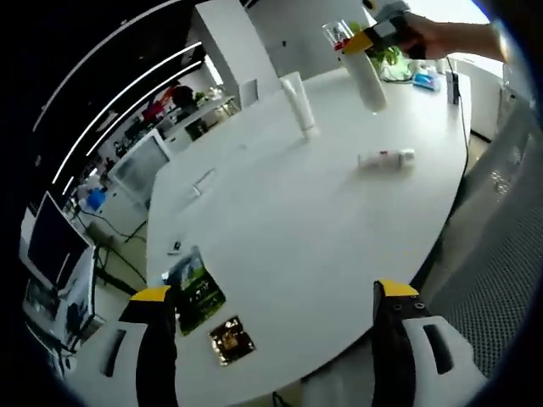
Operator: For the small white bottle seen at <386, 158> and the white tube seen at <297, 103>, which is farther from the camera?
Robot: The white tube.
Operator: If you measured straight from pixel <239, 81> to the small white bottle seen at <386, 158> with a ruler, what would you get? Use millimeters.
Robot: 2819 mm.
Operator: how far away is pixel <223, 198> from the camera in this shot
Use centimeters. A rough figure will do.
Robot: 42 cm.
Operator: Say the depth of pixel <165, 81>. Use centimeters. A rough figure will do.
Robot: 391 cm.
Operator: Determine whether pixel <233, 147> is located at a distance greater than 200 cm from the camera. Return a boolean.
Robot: False
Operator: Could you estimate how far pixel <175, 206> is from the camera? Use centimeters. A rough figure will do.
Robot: 51 cm.
